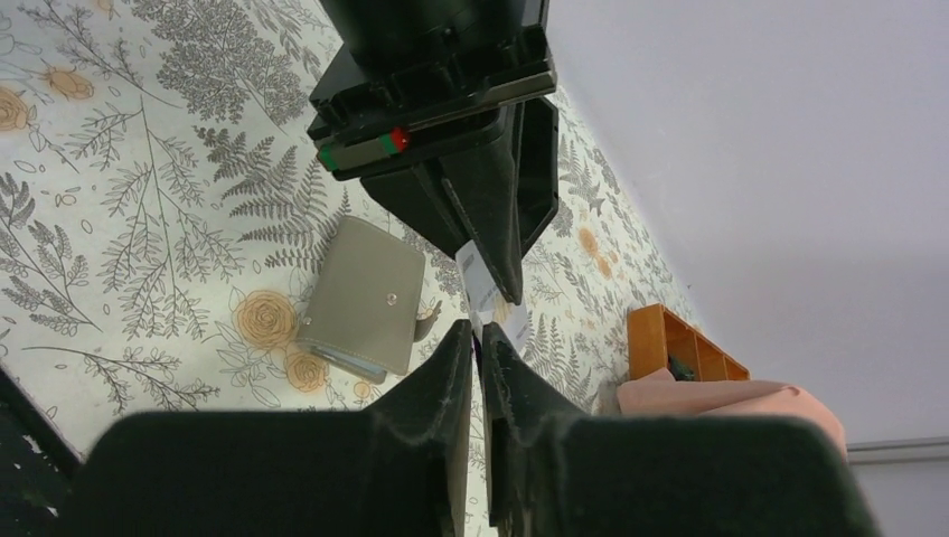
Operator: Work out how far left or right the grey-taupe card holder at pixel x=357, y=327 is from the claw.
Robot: 0.082 metres to the left.
